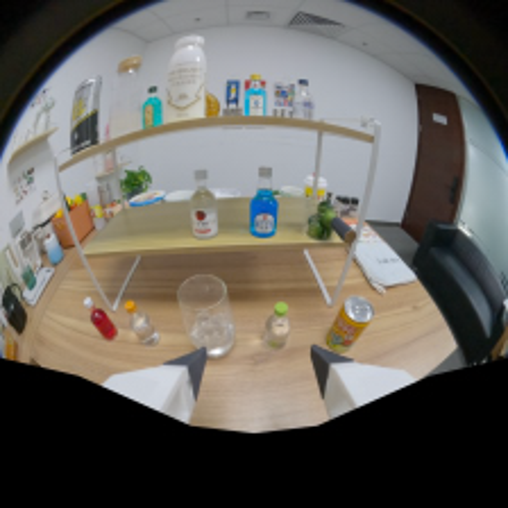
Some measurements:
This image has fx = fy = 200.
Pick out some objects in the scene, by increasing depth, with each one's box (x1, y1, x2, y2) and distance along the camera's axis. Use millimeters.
1. yellow beverage can: [327, 297, 374, 354], 245 mm
2. blue liquor bottle: [245, 75, 268, 116], 245 mm
3. blue liquor bottle: [143, 86, 163, 129], 248 mm
4. clear liquor bottle: [190, 170, 218, 238], 251 mm
5. small red bottle: [84, 297, 118, 340], 256 mm
6. clear liquor bottle: [293, 79, 315, 120], 256 mm
7. blue liquor bottle: [249, 168, 279, 238], 262 mm
8. small bottle with orange cap: [125, 299, 159, 345], 265 mm
9. small bottle with green cap: [263, 302, 290, 349], 265 mm
10. clear glass cup: [177, 274, 236, 358], 277 mm
11. two-tier wooden shelf: [54, 116, 381, 311], 317 mm
12. green potted plant: [120, 166, 152, 200], 1201 mm

